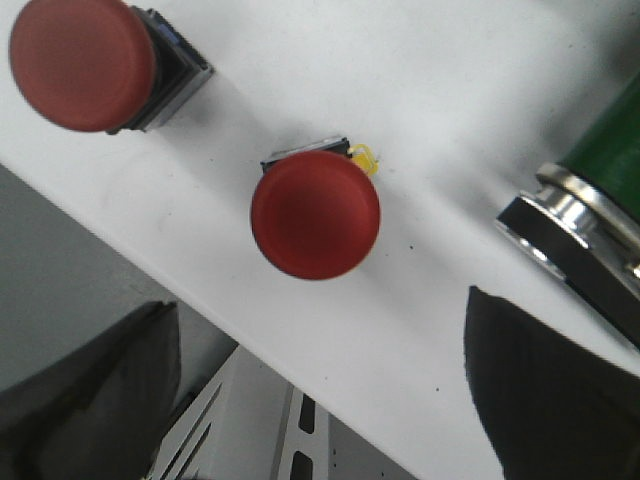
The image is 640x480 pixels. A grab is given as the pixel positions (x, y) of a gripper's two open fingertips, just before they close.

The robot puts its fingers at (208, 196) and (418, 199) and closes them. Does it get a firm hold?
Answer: Yes

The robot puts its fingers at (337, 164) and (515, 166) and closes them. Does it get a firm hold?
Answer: No

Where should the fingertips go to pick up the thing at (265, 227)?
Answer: [[226, 200], [401, 198]]

